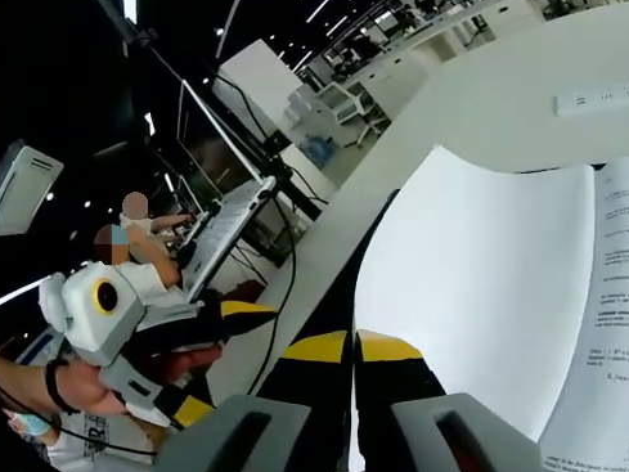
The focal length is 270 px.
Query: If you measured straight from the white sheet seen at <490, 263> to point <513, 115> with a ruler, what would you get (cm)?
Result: 26.7 centimeters.
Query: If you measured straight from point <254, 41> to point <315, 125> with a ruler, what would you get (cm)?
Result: 226.9 centimeters.
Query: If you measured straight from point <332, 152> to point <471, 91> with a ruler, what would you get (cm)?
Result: 352.5 centimeters.
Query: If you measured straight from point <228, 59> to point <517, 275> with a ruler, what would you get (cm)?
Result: 502.5 centimeters.
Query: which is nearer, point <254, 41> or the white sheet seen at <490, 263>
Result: The white sheet seen at <490, 263>.
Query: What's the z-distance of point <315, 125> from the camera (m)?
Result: 3.618 meters.
